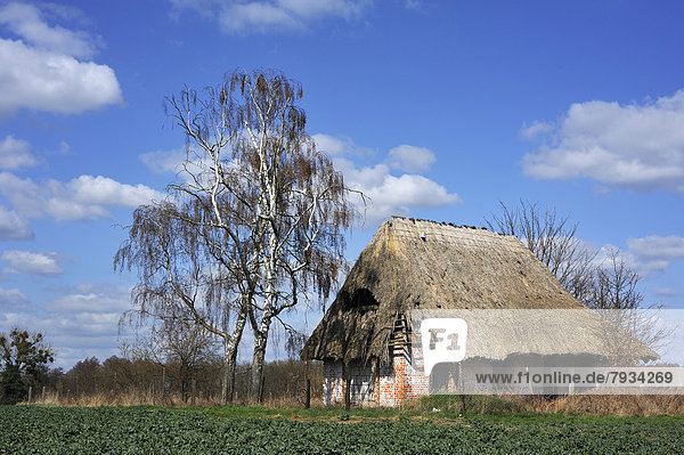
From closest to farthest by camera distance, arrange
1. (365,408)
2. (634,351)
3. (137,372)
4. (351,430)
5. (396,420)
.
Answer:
1. (351,430)
2. (396,420)
3. (365,408)
4. (634,351)
5. (137,372)

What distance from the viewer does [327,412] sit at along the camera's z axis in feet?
59.8

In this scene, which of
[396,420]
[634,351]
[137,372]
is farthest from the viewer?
[137,372]

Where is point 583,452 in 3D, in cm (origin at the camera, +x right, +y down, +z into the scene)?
(449, 418, 1141)

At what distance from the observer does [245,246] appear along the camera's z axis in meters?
22.3

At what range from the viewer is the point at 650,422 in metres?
16.6

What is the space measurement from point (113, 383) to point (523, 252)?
68.0 feet

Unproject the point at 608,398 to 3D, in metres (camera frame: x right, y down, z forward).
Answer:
(8.75, 5.62, 20.16)

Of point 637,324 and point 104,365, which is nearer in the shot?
point 637,324

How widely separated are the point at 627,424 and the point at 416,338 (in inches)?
270

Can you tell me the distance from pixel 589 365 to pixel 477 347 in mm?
7134

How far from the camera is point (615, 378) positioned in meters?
23.9

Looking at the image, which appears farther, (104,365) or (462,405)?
(104,365)

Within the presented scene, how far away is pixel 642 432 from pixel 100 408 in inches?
596

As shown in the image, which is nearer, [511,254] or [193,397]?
[193,397]

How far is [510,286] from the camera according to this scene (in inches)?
990

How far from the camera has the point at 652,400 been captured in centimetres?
2022

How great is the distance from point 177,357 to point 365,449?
54.2ft

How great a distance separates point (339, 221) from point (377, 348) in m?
4.80

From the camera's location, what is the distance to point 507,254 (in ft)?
90.5

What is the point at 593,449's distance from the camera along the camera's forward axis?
1174 centimetres

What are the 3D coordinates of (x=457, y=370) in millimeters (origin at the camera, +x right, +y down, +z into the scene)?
(3949, 4864, 20922)

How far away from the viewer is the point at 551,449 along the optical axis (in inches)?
448
